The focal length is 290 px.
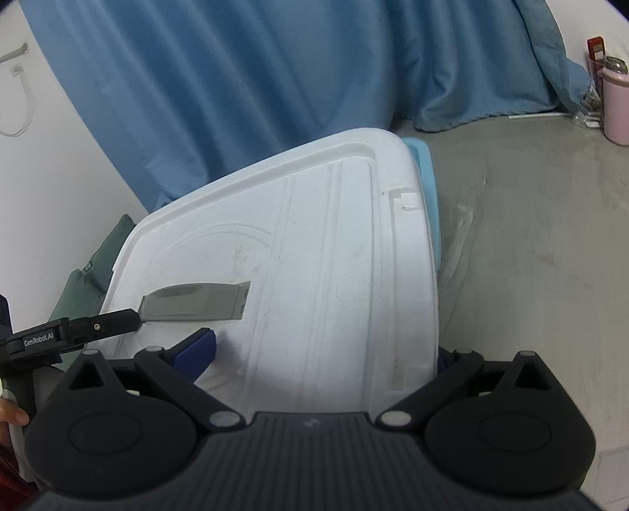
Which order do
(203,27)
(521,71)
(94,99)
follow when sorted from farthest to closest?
(94,99)
(203,27)
(521,71)

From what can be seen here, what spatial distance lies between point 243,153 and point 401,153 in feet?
2.782

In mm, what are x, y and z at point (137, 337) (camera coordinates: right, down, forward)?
(-131, 54, 185)

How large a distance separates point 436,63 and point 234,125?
619 millimetres

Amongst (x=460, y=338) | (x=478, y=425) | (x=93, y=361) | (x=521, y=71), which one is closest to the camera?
(x=478, y=425)

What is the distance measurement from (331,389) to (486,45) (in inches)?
30.25

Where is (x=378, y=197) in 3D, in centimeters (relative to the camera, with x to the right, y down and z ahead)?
(3.3, -3.4, 14.3)

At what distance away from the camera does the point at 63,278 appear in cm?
115.4

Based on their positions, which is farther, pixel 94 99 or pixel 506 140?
pixel 94 99

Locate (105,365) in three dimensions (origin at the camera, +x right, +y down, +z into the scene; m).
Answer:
(-0.061, 0.030, 0.066)

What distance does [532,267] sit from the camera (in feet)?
0.970

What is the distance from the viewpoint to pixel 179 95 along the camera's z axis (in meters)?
0.737

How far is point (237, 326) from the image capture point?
14.6 cm

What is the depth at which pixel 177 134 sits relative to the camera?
78.6 centimetres

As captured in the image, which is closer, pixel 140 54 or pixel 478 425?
pixel 478 425

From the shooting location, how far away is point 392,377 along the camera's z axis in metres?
0.093

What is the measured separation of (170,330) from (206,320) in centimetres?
3.7

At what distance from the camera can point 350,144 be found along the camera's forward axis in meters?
0.166

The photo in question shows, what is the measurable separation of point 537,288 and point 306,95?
2.352 feet

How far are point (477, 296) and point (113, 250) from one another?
1519 millimetres

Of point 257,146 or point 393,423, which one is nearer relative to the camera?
point 393,423

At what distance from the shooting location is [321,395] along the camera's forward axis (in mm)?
109

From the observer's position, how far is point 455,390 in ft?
0.213
